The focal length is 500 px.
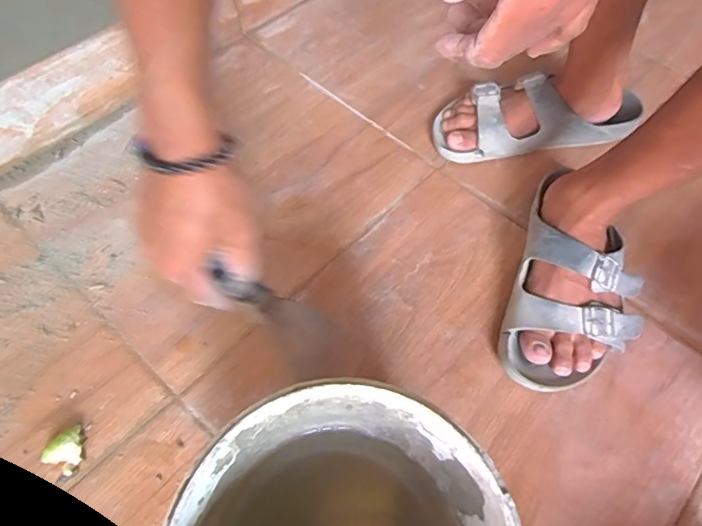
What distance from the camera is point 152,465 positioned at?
434 mm

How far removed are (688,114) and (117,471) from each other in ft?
1.81

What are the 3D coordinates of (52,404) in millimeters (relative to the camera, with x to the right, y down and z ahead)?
(-273, 130, 457)

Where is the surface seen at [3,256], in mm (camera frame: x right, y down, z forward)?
(-372, -7, 532)

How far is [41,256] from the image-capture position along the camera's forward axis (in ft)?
1.75

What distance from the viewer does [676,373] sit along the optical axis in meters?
0.50

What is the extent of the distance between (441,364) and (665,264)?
11.56 inches

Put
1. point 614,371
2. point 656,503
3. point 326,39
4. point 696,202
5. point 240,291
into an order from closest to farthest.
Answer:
point 240,291 < point 656,503 < point 614,371 < point 696,202 < point 326,39

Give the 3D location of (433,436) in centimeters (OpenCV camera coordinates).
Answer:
(5.2, 10.9, 31.2)

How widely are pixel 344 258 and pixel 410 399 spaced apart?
0.28 metres

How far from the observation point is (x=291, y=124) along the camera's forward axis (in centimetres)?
64.5

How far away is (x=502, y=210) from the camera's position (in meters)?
0.59

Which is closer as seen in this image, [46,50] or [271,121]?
[46,50]

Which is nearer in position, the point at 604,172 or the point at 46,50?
the point at 604,172

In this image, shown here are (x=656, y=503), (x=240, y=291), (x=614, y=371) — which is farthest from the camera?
(x=614, y=371)

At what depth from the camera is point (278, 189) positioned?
588 mm

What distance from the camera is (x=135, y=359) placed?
0.48m

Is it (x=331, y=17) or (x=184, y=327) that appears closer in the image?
(x=184, y=327)

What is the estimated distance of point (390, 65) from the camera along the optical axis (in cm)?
70.3

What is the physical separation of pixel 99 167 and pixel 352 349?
0.38 m

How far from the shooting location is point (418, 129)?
653 millimetres

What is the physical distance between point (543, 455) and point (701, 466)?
14.5cm
